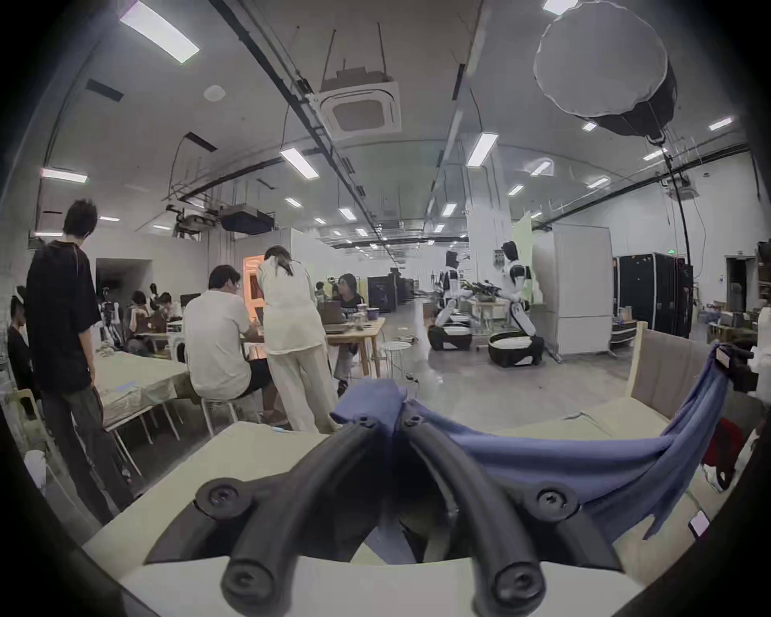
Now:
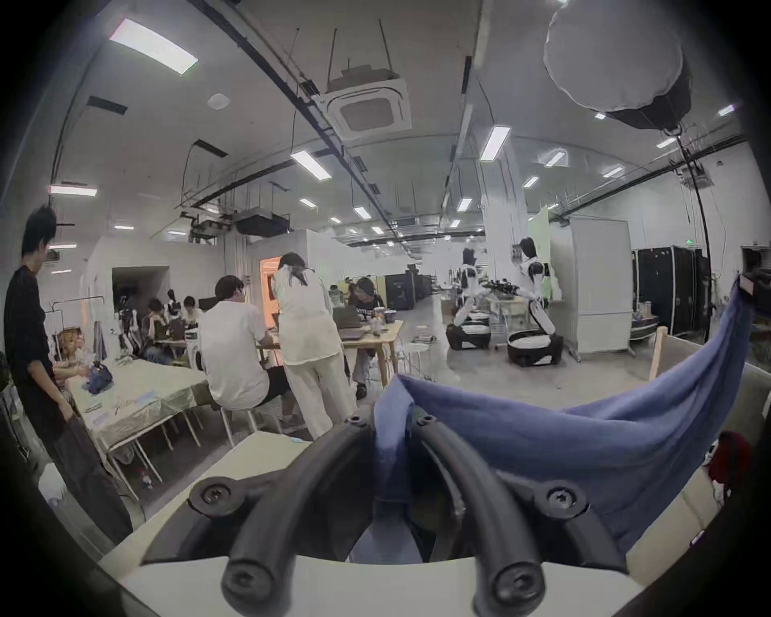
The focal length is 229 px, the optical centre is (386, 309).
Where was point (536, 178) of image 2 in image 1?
[521, 186]
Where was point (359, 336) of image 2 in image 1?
[342, 330]
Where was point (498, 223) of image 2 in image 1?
[482, 228]
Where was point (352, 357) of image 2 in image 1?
[334, 355]
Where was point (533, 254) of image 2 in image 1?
[515, 258]
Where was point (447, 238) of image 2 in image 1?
[430, 242]
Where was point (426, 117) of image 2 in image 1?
[416, 121]
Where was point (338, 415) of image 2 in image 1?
[321, 411]
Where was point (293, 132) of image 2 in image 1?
[284, 130]
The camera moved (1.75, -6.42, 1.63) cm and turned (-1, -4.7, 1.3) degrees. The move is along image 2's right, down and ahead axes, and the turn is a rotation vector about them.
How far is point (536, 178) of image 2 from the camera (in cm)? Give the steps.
Same point in image 1: (521, 186)
Lens distortion: too large to triangulate
Depth by eye ≈ 478.9 cm
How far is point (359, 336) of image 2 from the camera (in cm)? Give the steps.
Same point in image 1: (342, 330)
Lens distortion: small
With the camera's turn undone = (342, 330) rotated by (1, 4.7, -1.3) degrees = (362, 327)
Disparity in y = 327 - 336 = -9 px, too small to triangulate
Depth by eye ≈ 161.5 cm
